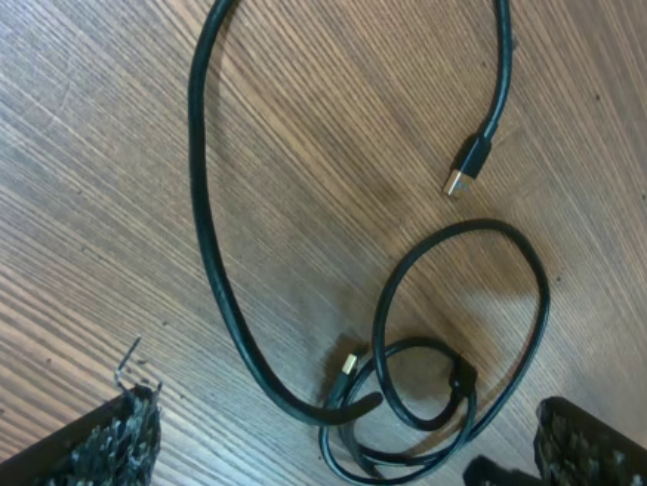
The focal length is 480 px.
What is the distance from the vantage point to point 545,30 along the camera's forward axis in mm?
219

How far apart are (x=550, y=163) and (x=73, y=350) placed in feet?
0.845

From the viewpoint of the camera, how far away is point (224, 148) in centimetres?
20.9

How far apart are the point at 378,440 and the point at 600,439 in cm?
25.6

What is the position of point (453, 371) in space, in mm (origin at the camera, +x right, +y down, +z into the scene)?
(82, 81, 297)

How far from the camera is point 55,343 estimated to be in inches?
9.05

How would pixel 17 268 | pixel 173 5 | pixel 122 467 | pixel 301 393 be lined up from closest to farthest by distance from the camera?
pixel 122 467, pixel 173 5, pixel 17 268, pixel 301 393

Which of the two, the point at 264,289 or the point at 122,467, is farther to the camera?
the point at 264,289

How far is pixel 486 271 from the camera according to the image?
10.65 inches

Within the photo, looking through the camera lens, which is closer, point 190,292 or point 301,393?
point 190,292

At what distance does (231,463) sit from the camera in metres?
0.287

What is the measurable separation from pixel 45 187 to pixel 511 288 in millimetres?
243

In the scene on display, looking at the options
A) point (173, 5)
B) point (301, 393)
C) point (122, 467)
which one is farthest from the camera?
point (301, 393)

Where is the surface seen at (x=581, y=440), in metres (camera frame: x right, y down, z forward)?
(0.043, 0.033, 0.076)

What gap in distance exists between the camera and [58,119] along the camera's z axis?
0.191 metres

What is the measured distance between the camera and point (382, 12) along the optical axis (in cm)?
20.0

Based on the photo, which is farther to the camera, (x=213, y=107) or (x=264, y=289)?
(x=264, y=289)

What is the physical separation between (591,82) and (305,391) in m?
0.226

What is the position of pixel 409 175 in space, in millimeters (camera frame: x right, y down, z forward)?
(42, -33, 234)

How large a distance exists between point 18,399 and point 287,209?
158 mm

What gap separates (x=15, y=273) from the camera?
0.696 feet

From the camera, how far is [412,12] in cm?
20.2

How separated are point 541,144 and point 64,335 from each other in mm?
252
